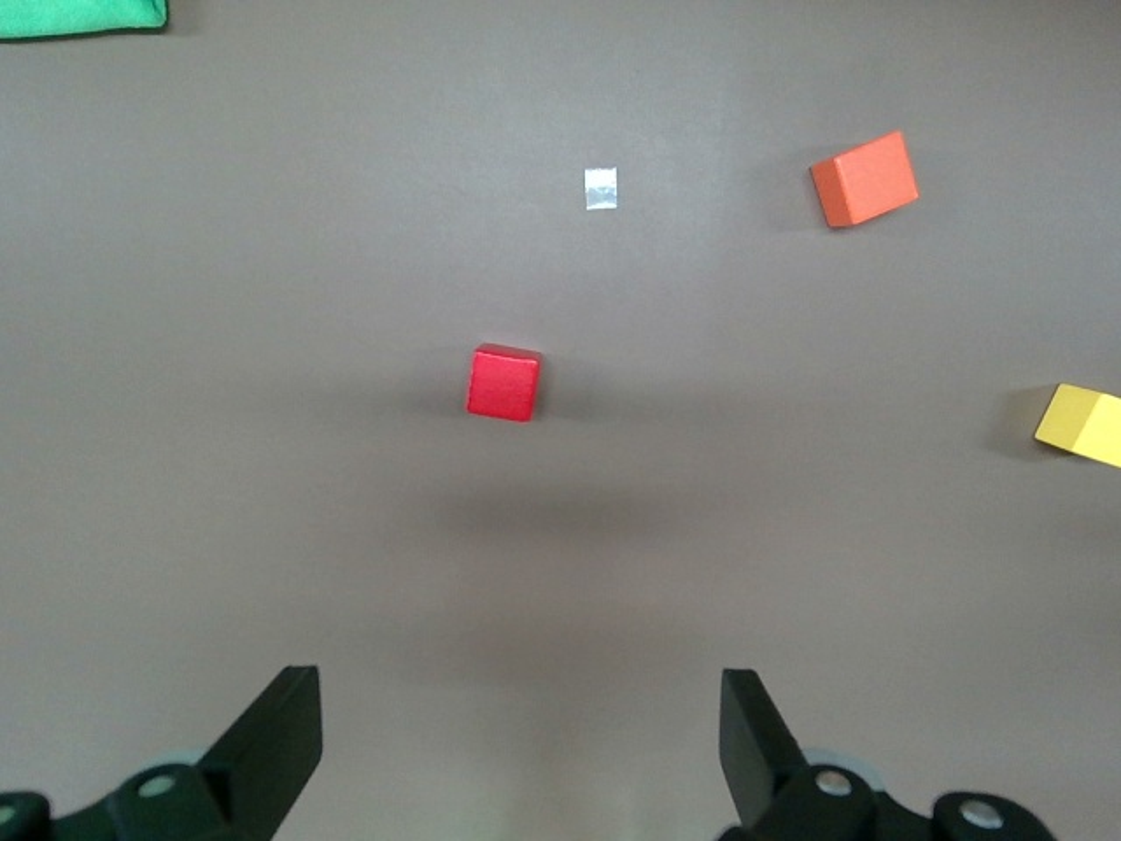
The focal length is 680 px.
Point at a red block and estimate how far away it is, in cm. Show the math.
Pixel: (503, 382)
Endpoints: (470, 377), (539, 388)
Apparent size = sqrt((539 - 470)**2 + (388 - 377)**2) = 70 px
True size ~ 5.3 cm
Depth = focal length * true size / apparent size = 680 * 5.3 / 70 = 51.5 cm
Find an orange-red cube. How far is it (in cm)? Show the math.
Pixel: (862, 179)
Endpoints: (852, 149), (879, 216)
Apparent size = sqrt((879 - 852)**2 + (216 - 149)**2) = 72 px
True size ~ 5.0 cm
Depth = focal length * true size / apparent size = 680 * 5.0 / 72 = 47.2 cm
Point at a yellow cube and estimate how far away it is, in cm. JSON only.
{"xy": [1079, 426], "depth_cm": 52.6}
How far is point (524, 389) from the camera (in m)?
0.514
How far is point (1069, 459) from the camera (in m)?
0.575
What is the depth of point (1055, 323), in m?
0.547
